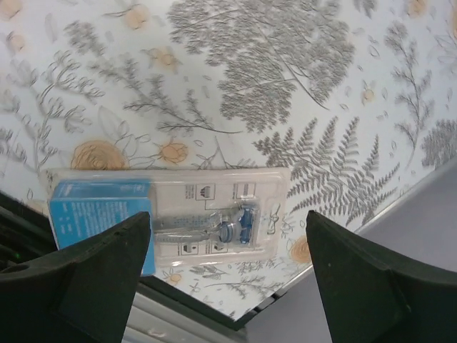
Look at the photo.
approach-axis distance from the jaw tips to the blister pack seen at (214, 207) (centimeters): 5.7
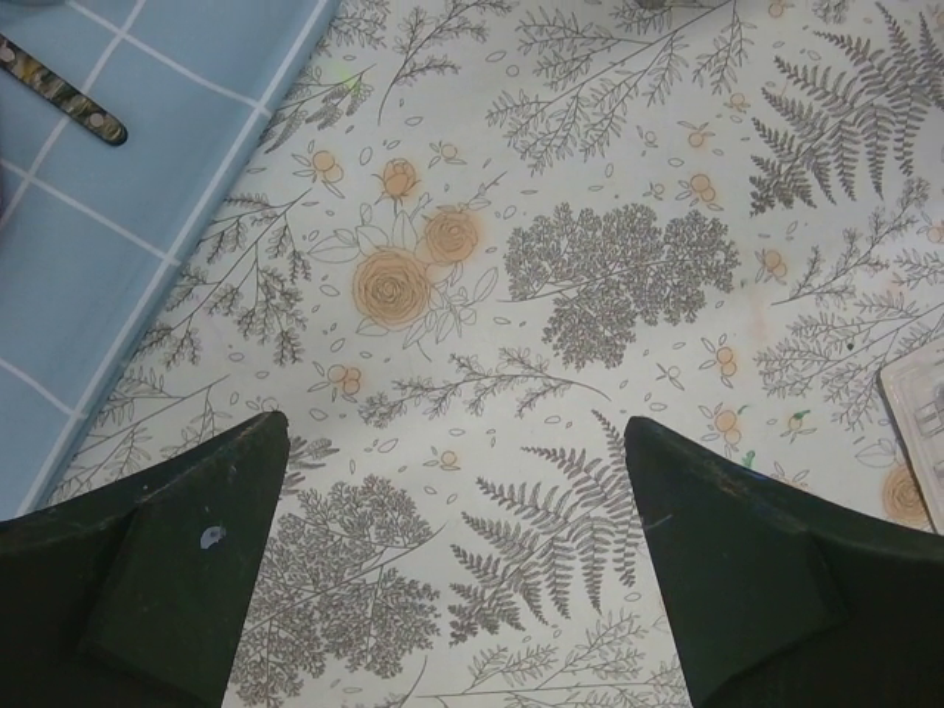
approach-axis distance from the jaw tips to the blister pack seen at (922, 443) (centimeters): 9.7
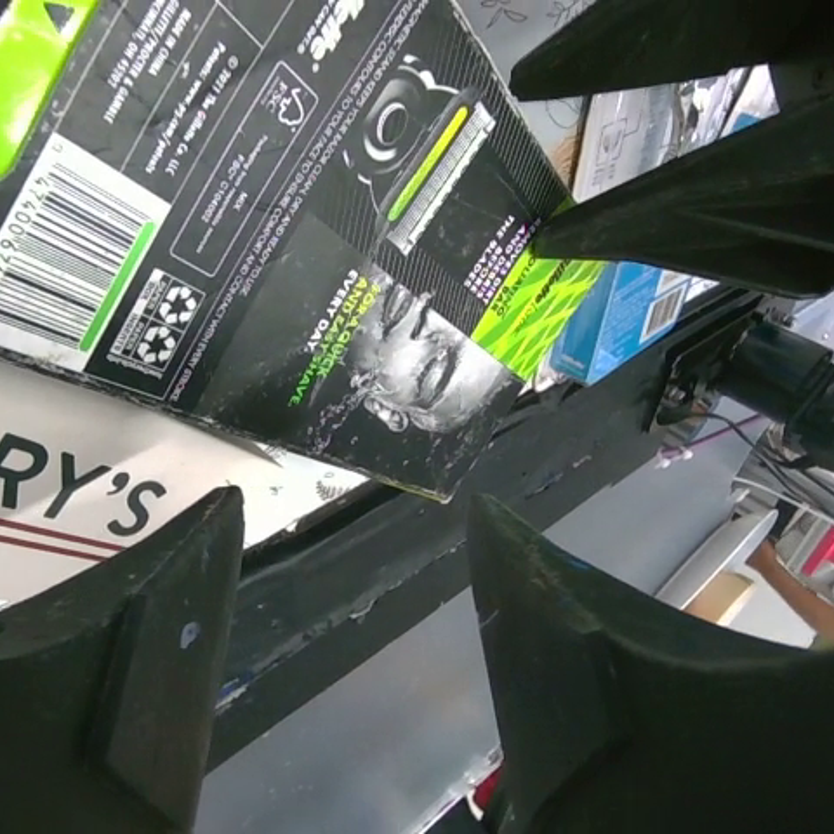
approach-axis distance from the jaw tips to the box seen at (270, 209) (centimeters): 3.0
